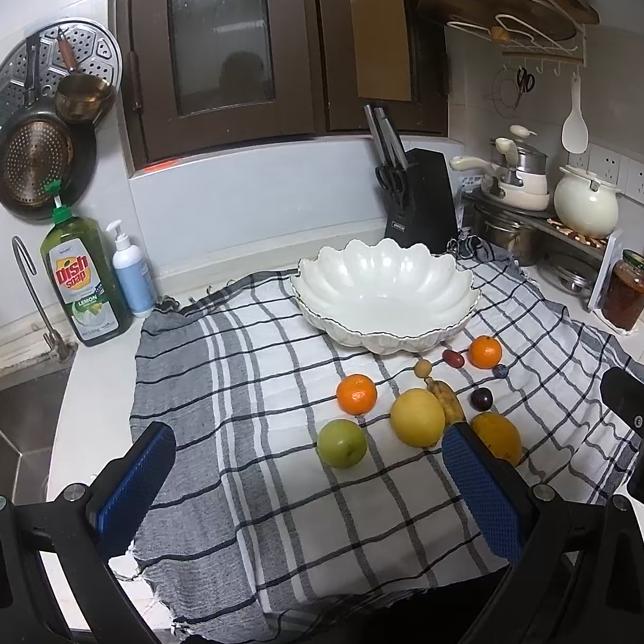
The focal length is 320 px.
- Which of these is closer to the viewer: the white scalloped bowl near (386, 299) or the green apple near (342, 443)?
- The green apple.
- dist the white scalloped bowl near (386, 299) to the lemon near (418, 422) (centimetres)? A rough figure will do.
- 29 cm.
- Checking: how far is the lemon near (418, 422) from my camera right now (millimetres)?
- 291 mm.
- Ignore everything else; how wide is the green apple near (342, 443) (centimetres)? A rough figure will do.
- 5 cm.
